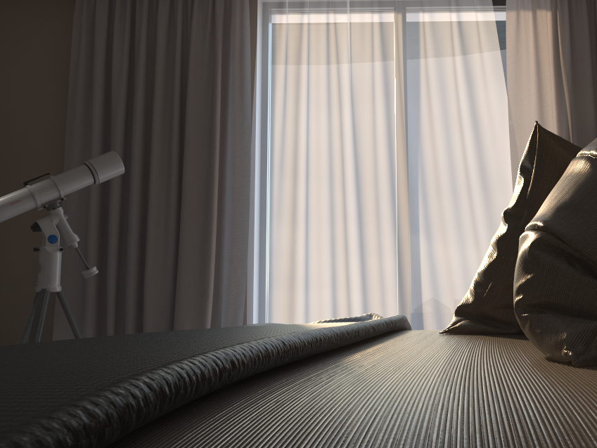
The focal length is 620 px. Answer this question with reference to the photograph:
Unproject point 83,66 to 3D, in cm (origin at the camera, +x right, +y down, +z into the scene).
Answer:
(-120, -89, 369)

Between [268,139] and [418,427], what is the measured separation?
325 centimetres

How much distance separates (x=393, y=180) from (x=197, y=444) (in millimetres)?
3124

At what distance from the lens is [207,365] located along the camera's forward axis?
445 mm

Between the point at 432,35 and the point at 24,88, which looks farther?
the point at 24,88

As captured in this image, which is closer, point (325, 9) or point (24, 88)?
point (325, 9)

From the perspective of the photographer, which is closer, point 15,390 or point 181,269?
point 15,390

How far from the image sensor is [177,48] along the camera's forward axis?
359cm

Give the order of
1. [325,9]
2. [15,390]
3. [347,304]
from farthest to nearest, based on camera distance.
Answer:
[325,9]
[347,304]
[15,390]

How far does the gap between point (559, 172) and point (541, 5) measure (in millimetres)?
2778

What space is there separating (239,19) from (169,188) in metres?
1.04

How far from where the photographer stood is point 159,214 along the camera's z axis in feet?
11.4

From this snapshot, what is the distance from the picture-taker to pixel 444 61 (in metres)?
3.43

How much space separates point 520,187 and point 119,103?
9.45 feet

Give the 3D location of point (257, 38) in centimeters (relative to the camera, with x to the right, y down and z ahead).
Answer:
(-23, -106, 361)

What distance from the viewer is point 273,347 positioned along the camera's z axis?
22.7 inches

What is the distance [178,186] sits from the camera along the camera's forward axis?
3496 mm

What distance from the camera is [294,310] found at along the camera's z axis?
344 cm

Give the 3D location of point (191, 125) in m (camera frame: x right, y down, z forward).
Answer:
(-0.58, -0.54, 3.49)

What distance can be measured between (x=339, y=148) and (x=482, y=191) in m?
0.83

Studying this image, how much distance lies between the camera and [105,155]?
3.07 metres

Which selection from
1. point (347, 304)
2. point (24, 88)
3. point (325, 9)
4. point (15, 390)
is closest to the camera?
point (15, 390)

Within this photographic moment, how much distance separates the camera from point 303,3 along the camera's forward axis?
3629 mm
